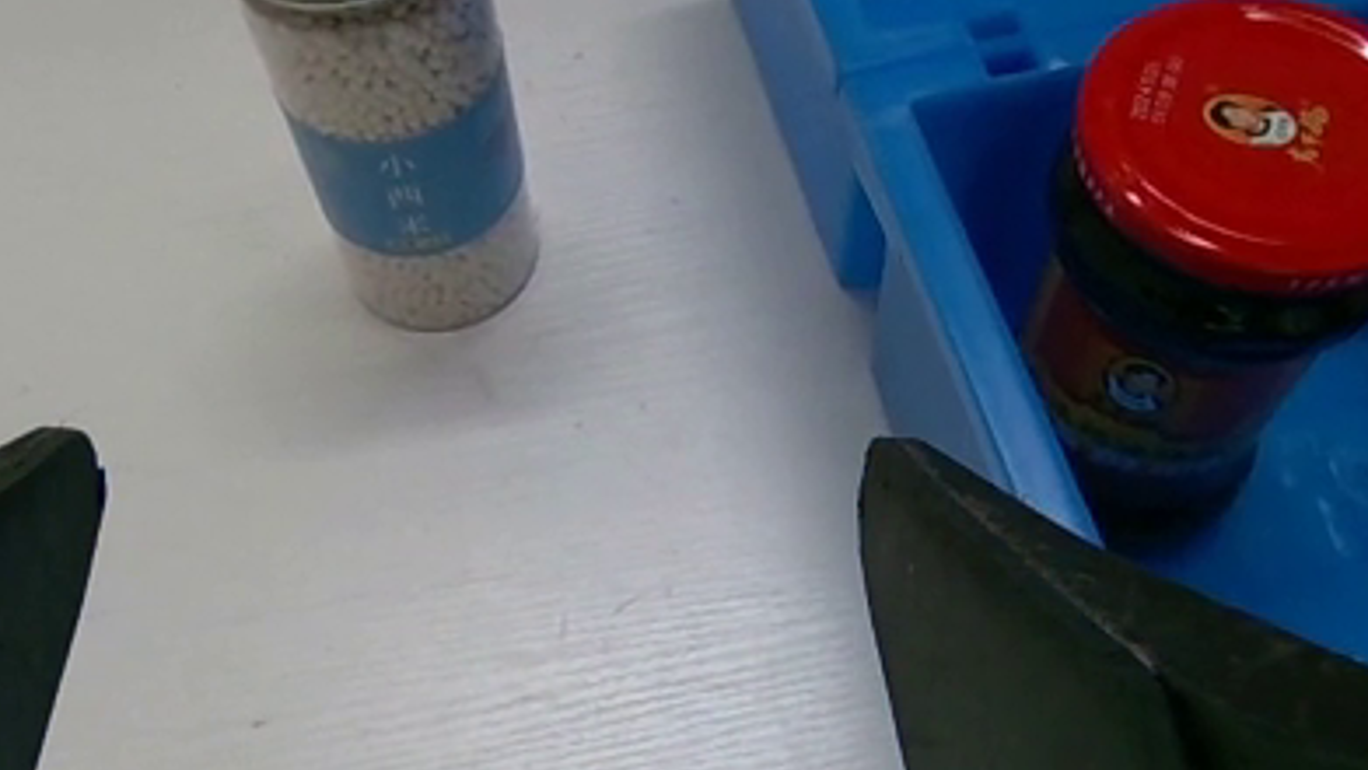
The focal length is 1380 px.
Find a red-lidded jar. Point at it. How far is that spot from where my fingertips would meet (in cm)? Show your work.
Where the fingertips would meet: pixel (469, 465), depth ~ 14.9 cm
Red-lidded jar: pixel (1257, 176), depth ~ 24.2 cm
Forward = object depth - fingertip depth = 24.2 - 14.9 = 9.3 cm
Right of the fingertips ~ 13.6 cm
Down from the fingertips ~ -4.1 cm
Total distance = sqrt(forward**2 + right**2 + down**2) = sqrt(9.3**2 + 13.6**2 + (-4.1)**2) = 17.0 cm
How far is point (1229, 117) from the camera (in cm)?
25.0
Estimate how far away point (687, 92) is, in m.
0.447
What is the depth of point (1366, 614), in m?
0.331
